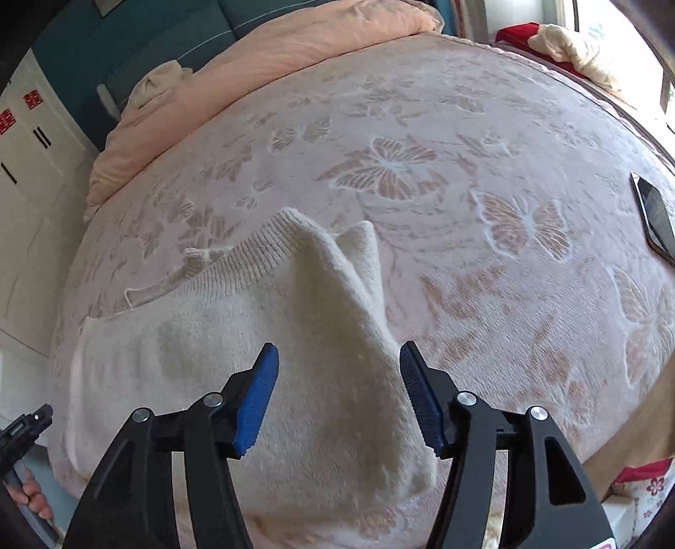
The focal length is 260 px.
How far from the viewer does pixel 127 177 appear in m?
0.675

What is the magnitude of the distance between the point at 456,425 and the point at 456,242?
180 mm

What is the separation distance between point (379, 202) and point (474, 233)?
0.333 feet

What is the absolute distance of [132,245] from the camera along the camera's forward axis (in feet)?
1.325

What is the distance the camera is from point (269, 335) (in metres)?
0.184

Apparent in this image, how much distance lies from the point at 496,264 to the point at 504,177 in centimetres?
12.5

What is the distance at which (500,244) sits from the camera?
0.198 meters

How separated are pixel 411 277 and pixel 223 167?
0.403 meters

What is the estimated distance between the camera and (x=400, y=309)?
0.197 metres

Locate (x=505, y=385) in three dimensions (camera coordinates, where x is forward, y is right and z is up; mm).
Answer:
(145, 115, -70)

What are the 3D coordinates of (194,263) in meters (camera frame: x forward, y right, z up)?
(0.271, -0.169, 0.024)

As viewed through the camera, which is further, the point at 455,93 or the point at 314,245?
the point at 455,93

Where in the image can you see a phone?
[654, 214]

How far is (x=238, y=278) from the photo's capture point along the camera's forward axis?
0.222 m

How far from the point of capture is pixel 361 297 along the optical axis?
0.525 ft

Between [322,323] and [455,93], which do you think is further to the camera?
[455,93]

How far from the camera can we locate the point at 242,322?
0.195 m

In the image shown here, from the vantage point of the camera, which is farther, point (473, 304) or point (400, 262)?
point (400, 262)
